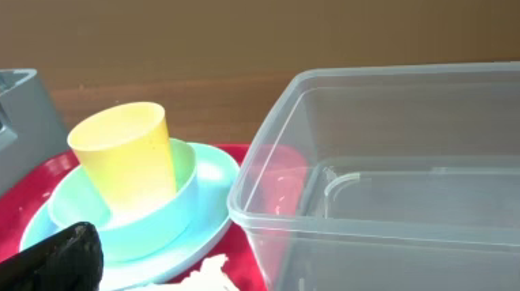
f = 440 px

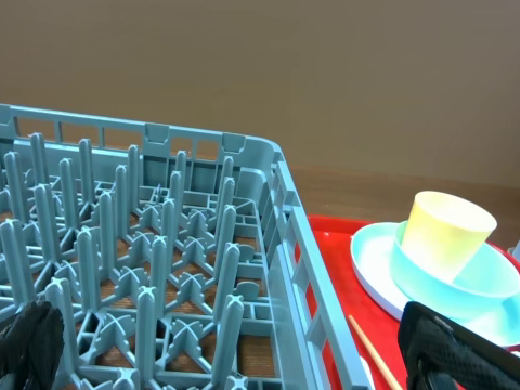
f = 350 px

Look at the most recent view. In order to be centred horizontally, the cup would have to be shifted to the left.
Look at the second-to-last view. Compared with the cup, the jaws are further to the right in the image.
